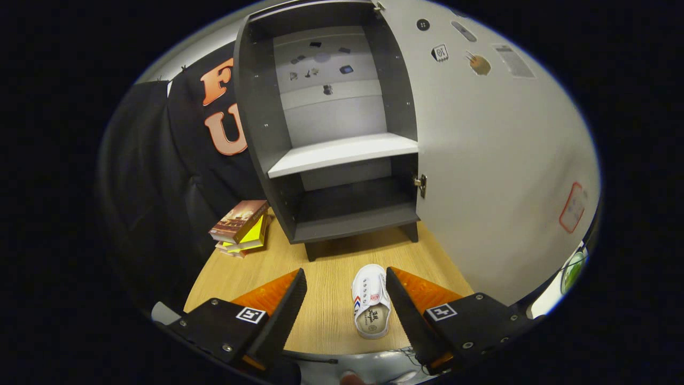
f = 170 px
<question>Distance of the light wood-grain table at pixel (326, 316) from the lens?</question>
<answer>310 mm</answer>
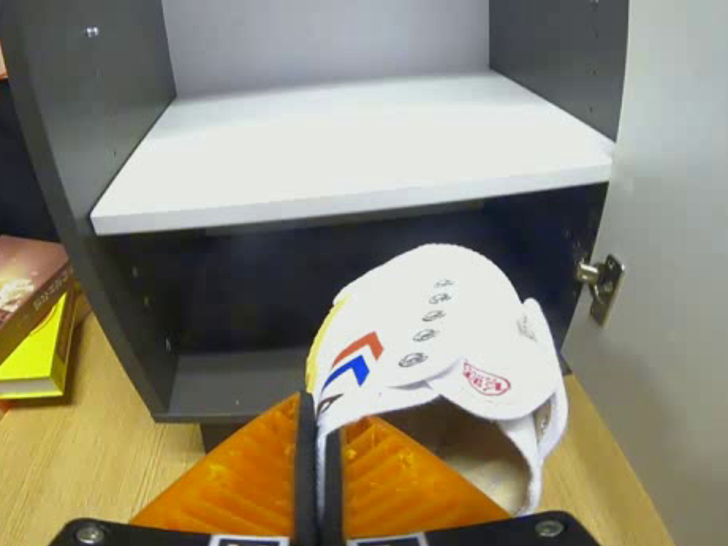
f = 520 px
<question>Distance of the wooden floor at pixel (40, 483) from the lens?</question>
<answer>411 mm</answer>
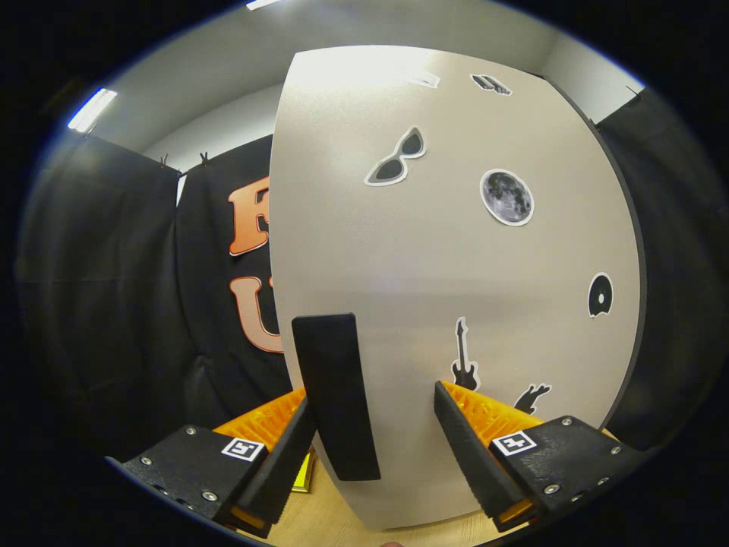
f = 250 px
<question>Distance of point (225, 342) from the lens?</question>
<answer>773 mm</answer>
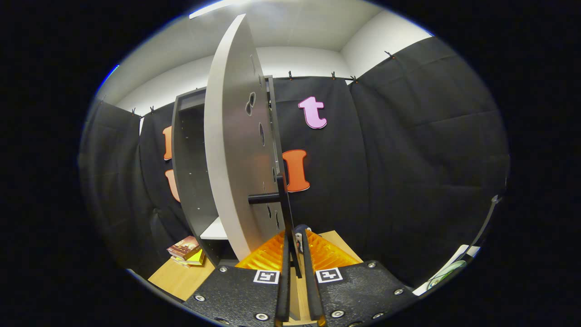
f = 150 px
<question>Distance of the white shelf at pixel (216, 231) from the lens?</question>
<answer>469 mm</answer>
